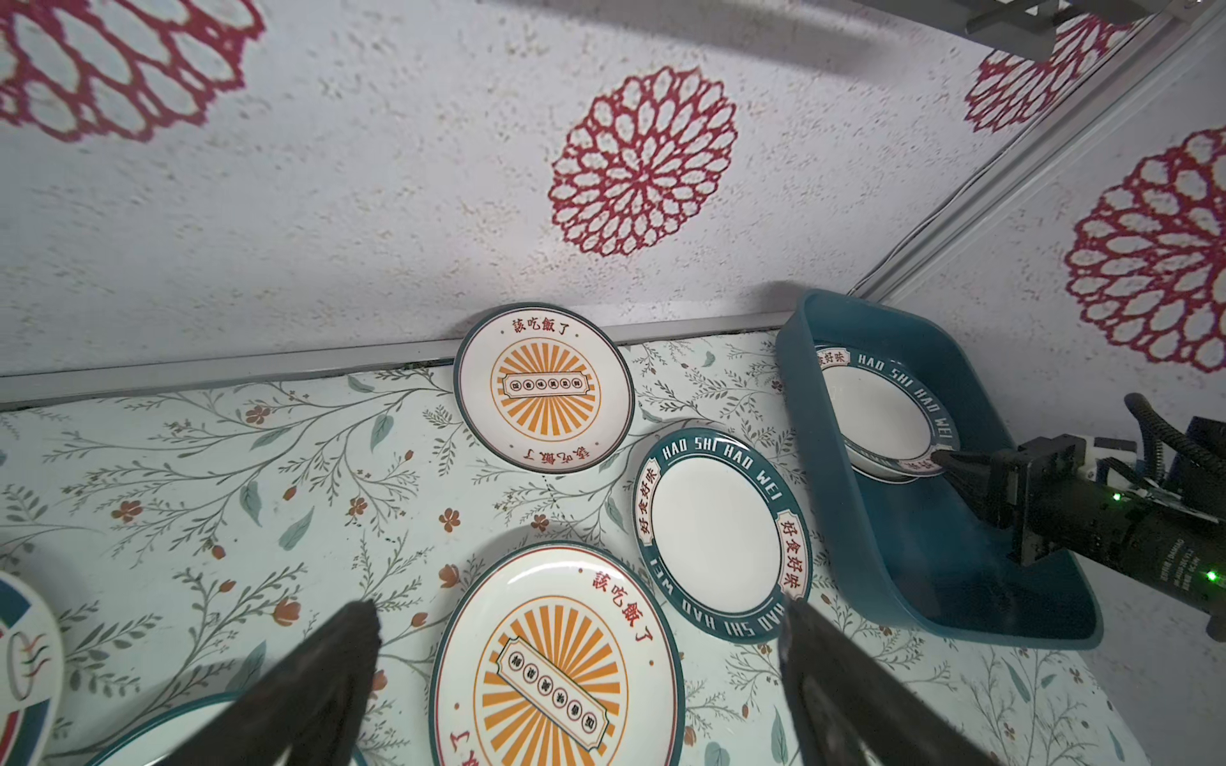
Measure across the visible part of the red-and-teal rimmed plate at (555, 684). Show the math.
Real span ≈ 17.8 cm
Edges: (437, 654), (677, 654)
Span in the image = 677 - 437 = 240 px
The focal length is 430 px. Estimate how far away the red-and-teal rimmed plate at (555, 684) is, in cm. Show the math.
Distance = focal length · real span / span in the image = 430 · 17.8 / 240 = 31.9 cm
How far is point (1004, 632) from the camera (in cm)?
41.7
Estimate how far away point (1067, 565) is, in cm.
41.6
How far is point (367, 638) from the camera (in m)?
0.088
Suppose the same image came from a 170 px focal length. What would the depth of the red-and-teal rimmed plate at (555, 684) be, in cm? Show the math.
Distance = focal length · real span / span in the image = 170 · 17.8 / 240 = 12.6 cm
